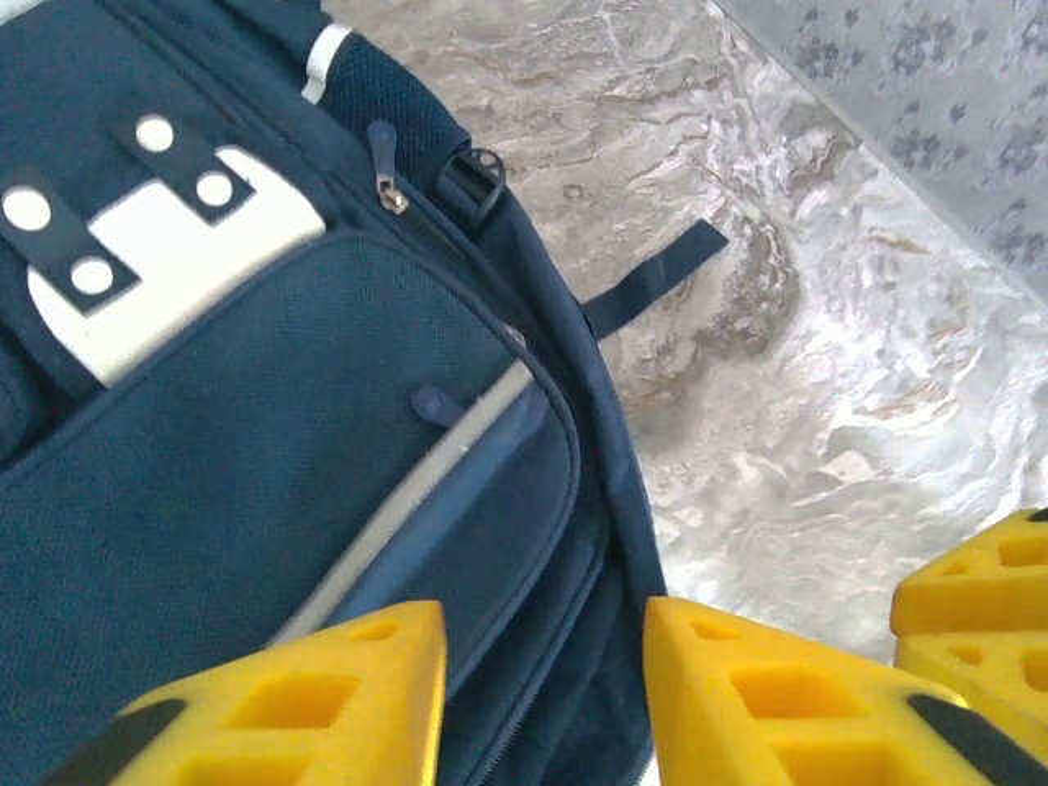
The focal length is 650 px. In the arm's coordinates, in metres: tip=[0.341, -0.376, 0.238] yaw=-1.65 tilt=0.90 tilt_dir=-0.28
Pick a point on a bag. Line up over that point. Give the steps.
Bag: pixel (307, 397)
Going straight down, the gripper lands at: (440, 663)
Error right in the picture: about -0.057 m
Error up in the picture: about 0.096 m
Picture right, in the arm's axes = (cos(yaw), sin(yaw)) = (cos(-1.65), sin(-1.65)) = (-0.079, -0.997)
Picture up, in the arm's axes = (-sin(yaw), cos(yaw)) = (0.997, -0.079)
Move = error right * picture right + error up * picture up = -0.057 * (-0.079, -0.997) + 0.096 * (0.997, -0.079) = (0.100, 0.049) m
New position = tip + move = (0.341, -0.376) + (0.100, 0.049) = (0.441, -0.327) m
Distance to move = sqrt(0.100^2 + 0.049^2) = 0.111 m
Already lined up (within 0.02 m)? 0.111 >= 0.02, so no
